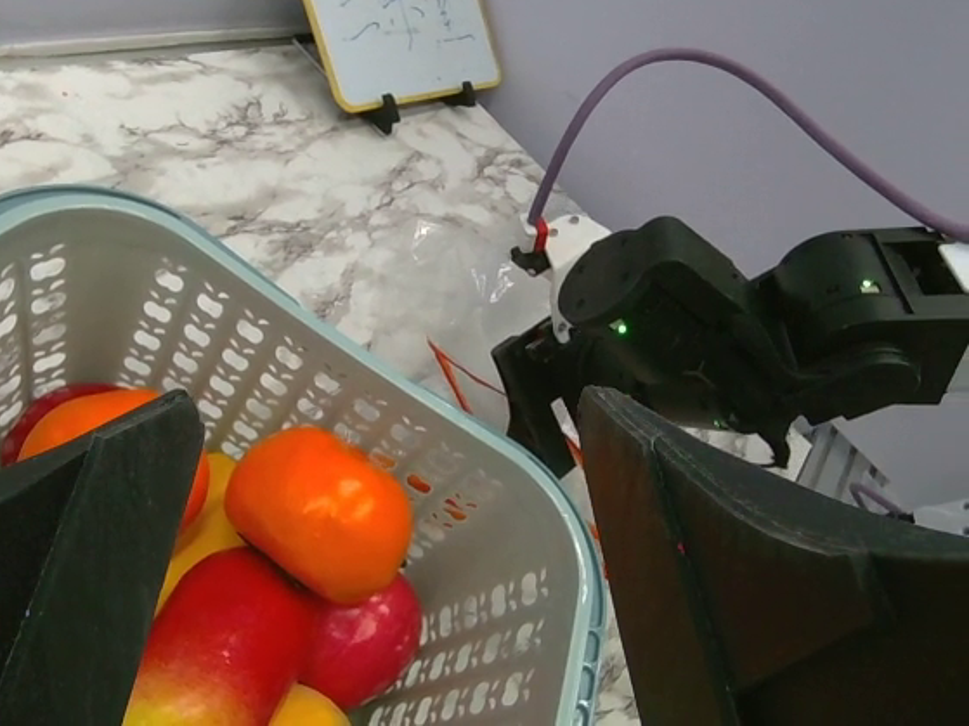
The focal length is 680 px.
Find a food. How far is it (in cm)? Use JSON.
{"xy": [307, 499], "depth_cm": 28.1}
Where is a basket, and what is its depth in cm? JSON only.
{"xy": [45, 288], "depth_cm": 29.6}
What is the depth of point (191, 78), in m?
0.635
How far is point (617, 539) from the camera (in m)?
0.124
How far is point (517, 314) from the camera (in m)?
0.647
